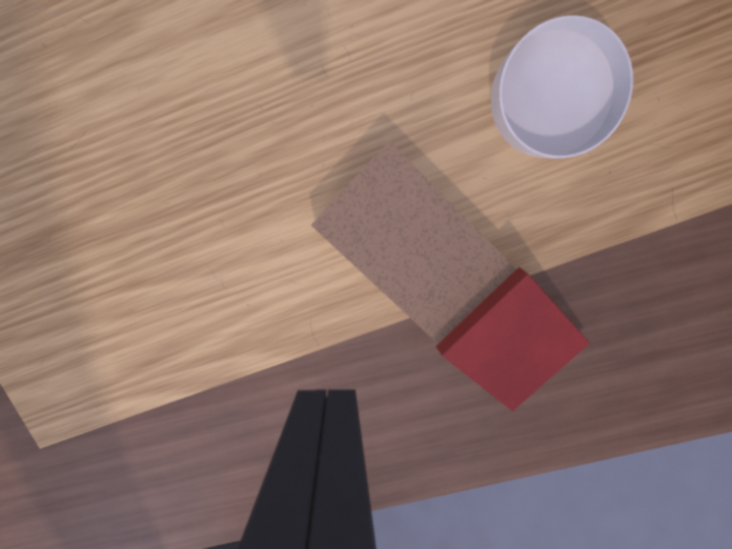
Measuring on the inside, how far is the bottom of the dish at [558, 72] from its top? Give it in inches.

about 0.6 inches

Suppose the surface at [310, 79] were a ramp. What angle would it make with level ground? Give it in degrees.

about 0 degrees

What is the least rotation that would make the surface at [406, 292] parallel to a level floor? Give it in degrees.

about 0 degrees

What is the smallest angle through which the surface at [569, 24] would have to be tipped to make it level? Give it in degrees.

about 87 degrees

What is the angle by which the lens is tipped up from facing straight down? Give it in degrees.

about 12 degrees

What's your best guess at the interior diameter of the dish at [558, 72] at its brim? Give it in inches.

about 2.5 inches

